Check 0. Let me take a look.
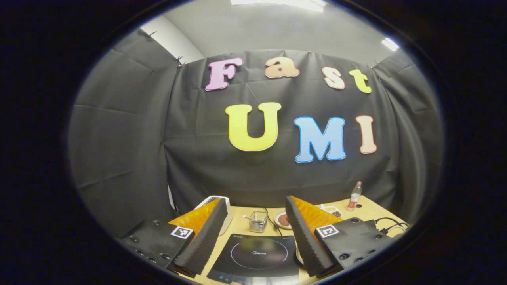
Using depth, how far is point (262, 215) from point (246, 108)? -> 757 mm
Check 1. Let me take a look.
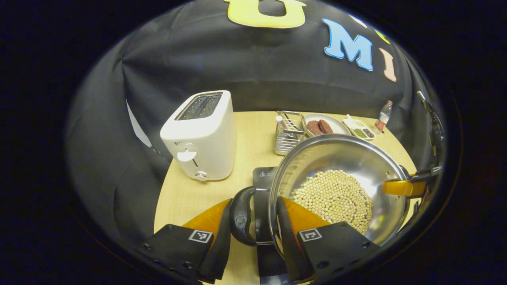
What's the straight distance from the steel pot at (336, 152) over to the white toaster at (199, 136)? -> 268 mm
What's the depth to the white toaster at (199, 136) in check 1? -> 208 mm
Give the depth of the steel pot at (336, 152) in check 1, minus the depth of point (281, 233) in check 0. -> -261 mm
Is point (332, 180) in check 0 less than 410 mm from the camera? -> no
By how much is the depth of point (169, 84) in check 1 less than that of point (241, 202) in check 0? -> 397 mm
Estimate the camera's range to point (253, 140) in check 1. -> 444 mm
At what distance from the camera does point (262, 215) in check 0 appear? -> 594 mm
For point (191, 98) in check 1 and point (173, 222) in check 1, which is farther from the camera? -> point (191, 98) in check 1
